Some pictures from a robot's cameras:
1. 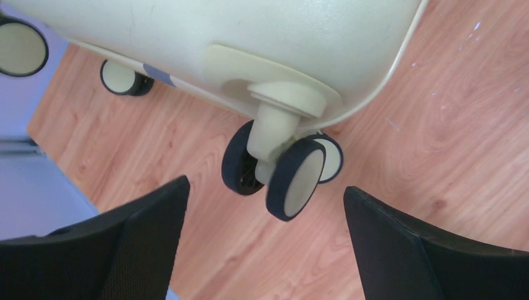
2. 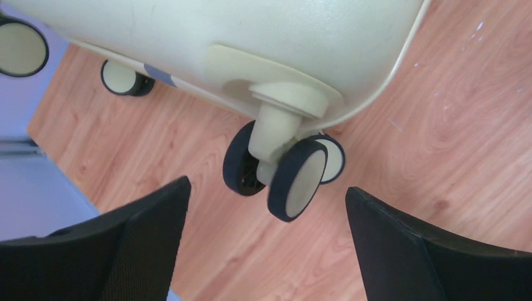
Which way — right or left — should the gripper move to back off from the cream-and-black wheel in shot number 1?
right
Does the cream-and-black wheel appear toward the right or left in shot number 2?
left
